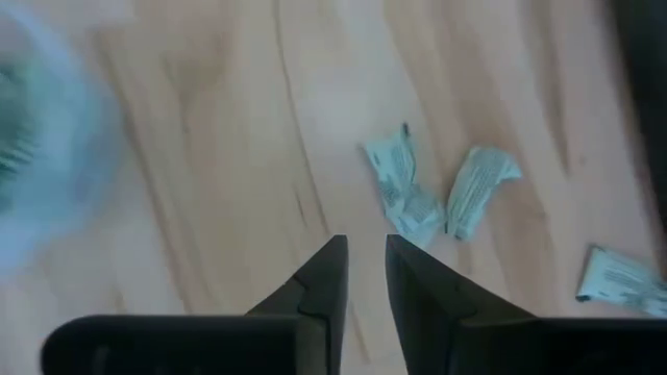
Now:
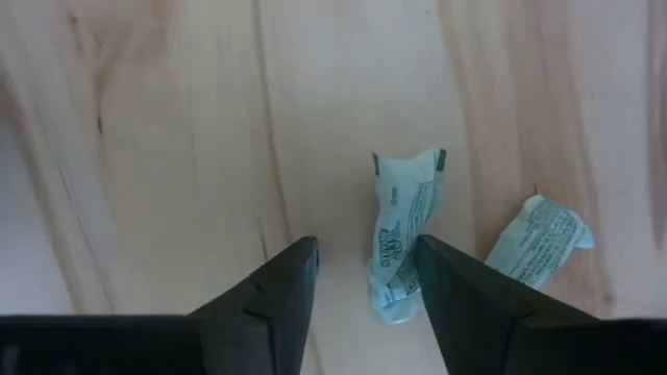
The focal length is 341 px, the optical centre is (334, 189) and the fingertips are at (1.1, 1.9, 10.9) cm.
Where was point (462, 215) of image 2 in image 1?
[428, 161]
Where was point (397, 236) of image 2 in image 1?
[392, 185]
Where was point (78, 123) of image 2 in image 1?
[172, 131]
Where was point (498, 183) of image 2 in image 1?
[448, 138]
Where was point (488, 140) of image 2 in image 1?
[436, 112]
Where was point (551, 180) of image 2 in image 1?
[483, 131]
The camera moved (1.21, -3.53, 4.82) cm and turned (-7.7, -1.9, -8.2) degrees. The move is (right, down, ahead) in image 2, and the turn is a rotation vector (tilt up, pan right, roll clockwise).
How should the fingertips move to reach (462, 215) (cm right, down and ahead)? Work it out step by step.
Same point in image 1: (428, 161)
Lens distortion: small
Corrected for the turn = (428, 161) rotated by (7.7, 1.9, 8.2) degrees = (449, 129)
Parallax in y = 129 − 215 = -86 px
Pixels from centre = 129 − 189 = -60 px
Depth = (focal length × move down − pixels from centre × move ahead) ÷ parallax = (341 × (-3.53) − (-60) × 4.82) ÷ (-86) = (-1203.73 − (-289.2)) ÷ (-86) = -914.53 ÷ (-86) = 10.6 cm
Right of the camera = (x − centre x) × depth ÷ focal length = (462 − 334) × 10.6 ÷ 341 = 4.0 cm
Down from the camera = (y − centre y) × depth ÷ focal length = (215 − 189) × 10.6 ÷ 341 = 0.8 cm
From the fingertips = (right, down, depth) − fingertips = (4.0, 0.8, 10.6) − (1.1, 1.9, 10.9) = (2.9, -1.1, -0.3) cm
Is that point where the fingertips would close? maybe
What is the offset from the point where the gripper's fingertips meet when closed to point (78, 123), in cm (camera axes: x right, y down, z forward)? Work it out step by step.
Same point in image 1: (172, 131)
Lens distortion: small
Corrected for the turn = (172, 131) rotated by (7.7, 1.9, 8.2) degrees = (193, 61)
Parallax in x = 193 − 78 = 115 px
Pixels from centre = 193 − 334 = -141 px
Depth = (focal length × move right − pixels from centre × move ahead) ÷ parallax = (341 × 1.21 − (-141) × 4.82) ÷ 115 = (412.61 − (-679.62)) ÷ 115 = 1092.23 ÷ 115 = 9.5 cm
Right of the camera = (x − centre x) × depth ÷ focal length = (78 − 334) × 9.5 ÷ 341 = -7.1 cm
Down from the camera = (y − centre y) × depth ÷ focal length = (123 − 189) × 9.5 ÷ 341 = -1.8 cm
From the fingertips = (right, down, depth) − fingertips = (-7.1, -1.8, 9.5) − (1.1, 1.9, 10.9) = (-8.2, -3.7, -1.4) cm
Is that point where the fingertips would close? no
